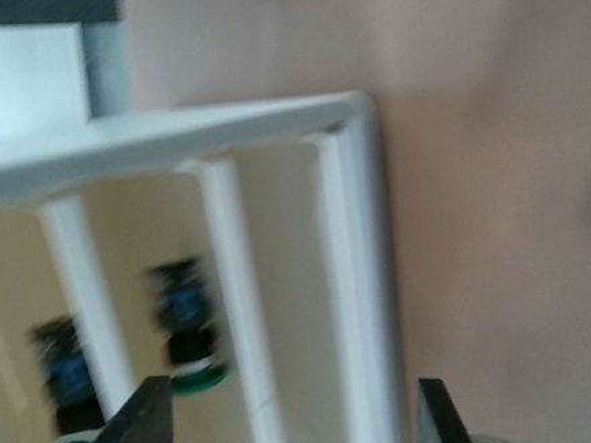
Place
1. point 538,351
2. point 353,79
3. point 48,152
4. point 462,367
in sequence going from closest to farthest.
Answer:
point 48,152 → point 538,351 → point 462,367 → point 353,79

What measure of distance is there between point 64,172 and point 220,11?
261 millimetres

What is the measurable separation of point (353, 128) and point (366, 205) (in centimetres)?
4.2

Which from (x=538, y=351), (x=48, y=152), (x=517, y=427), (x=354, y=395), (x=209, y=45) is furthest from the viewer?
(x=209, y=45)

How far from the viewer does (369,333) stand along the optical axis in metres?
0.301

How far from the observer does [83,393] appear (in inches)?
10.80

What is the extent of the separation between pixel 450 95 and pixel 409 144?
0.038 meters

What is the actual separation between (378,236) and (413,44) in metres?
0.102

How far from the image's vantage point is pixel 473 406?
0.881 ft

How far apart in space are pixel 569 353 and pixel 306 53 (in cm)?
22.4

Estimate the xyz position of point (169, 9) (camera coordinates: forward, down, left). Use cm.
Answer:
(49.5, -20.1, 11.9)

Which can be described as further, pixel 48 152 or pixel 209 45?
pixel 209 45

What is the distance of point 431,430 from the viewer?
4.97 inches

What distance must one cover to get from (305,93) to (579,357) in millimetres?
219

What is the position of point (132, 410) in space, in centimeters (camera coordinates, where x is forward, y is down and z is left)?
(13.6, 4.9, 4.2)

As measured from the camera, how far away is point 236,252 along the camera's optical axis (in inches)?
9.33

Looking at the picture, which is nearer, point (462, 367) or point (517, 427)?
point (517, 427)

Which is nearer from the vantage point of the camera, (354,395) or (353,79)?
(353,79)

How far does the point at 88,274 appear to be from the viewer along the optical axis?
0.205 m

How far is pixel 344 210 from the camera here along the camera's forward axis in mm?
280

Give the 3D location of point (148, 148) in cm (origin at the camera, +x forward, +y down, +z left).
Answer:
(20.8, -2.9, 5.8)

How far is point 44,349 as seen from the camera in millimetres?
277

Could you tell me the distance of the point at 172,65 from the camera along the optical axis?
0.525 m
